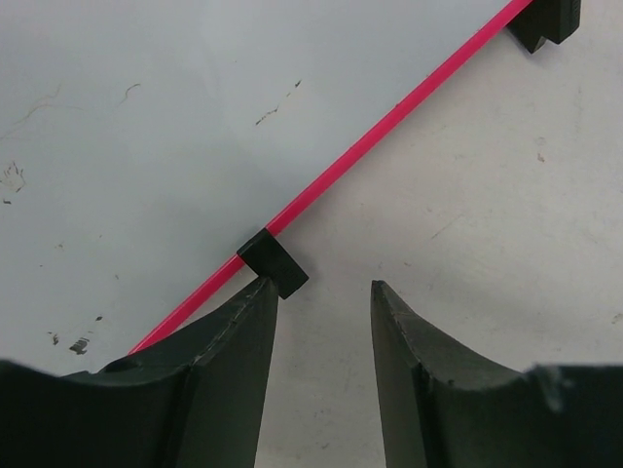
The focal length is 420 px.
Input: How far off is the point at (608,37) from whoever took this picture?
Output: 18.7 cm.
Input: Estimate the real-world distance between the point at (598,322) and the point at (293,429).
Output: 15.2 cm.
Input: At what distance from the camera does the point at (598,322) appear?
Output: 19.2 cm.
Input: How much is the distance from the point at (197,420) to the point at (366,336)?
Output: 12.4 cm.
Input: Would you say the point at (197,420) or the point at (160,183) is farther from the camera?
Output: The point at (160,183).
